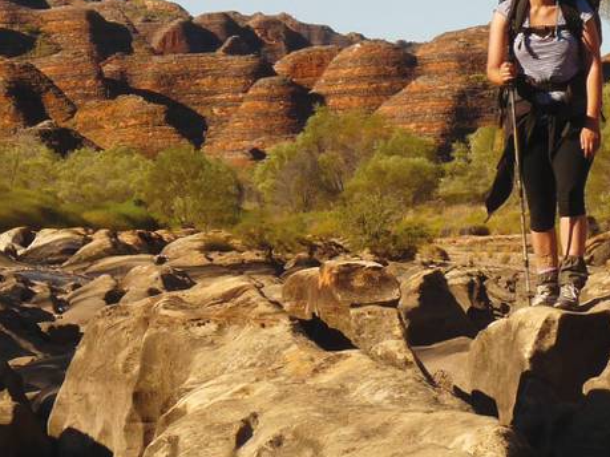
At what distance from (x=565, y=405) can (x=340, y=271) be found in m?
3.24

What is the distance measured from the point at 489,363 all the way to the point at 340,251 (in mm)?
39149

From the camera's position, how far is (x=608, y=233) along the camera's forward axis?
1528 inches

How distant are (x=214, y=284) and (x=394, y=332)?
1931mm

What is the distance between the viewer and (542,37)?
9677 millimetres

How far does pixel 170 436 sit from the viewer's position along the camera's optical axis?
9152mm

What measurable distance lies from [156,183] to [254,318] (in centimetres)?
6789

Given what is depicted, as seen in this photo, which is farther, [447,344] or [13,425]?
[447,344]

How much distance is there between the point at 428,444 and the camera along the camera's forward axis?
752 cm

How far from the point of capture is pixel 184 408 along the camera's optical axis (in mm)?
9749

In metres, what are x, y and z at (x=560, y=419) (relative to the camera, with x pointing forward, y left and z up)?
(10.93, -1.92, -1.44)

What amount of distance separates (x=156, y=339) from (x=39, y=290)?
883 inches

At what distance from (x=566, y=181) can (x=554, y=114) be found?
46 centimetres

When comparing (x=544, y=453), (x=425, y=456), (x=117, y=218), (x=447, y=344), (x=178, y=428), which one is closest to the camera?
(x=425, y=456)

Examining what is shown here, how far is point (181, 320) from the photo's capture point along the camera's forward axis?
11858mm

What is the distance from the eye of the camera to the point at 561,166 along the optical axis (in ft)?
32.6

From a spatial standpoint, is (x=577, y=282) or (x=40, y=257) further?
(x=40, y=257)

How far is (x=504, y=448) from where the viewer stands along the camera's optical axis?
293 inches

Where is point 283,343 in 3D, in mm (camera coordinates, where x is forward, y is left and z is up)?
(10689, 158, -853)

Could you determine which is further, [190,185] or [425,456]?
[190,185]

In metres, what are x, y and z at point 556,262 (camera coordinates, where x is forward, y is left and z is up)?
(10.95, -1.88, -0.26)

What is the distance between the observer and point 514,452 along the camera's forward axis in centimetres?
748

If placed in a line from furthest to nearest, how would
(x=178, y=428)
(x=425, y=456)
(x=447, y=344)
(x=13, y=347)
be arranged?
(x=13, y=347)
(x=447, y=344)
(x=178, y=428)
(x=425, y=456)
